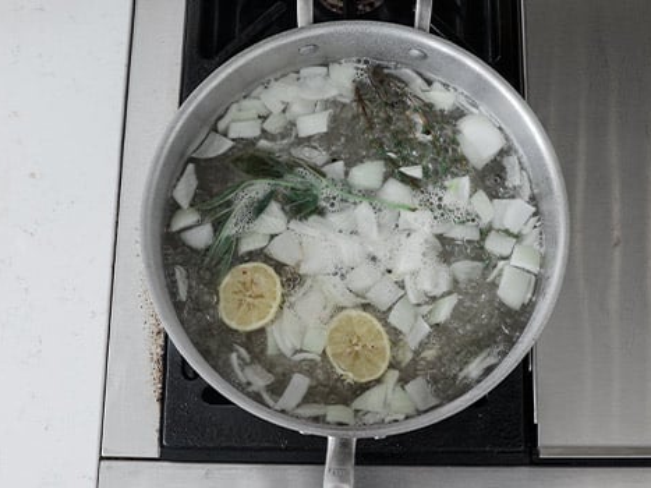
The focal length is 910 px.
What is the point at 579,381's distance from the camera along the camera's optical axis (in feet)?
3.65

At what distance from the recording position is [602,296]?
1.13 m

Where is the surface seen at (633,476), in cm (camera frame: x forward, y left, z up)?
(110, -38, -29)

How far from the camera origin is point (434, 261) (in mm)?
1025

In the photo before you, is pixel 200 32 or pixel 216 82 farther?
pixel 200 32

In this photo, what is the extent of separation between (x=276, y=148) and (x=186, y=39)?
240 mm

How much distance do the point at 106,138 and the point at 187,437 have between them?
0.41m

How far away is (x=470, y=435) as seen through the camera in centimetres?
107

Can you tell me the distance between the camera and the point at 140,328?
1143 millimetres

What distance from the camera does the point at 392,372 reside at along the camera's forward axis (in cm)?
100

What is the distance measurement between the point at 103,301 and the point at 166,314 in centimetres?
27

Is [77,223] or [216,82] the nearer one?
[216,82]

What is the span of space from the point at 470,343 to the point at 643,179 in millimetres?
357

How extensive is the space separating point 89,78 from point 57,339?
35cm

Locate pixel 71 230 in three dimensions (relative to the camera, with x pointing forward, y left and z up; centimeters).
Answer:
(120, 33, 2)

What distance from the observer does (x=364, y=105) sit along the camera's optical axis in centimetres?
107

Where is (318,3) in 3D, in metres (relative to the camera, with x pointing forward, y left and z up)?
(1.21, 0.01, 0.32)

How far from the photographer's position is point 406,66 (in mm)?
1077

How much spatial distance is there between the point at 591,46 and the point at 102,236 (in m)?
0.70

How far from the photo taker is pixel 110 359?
44.9 inches
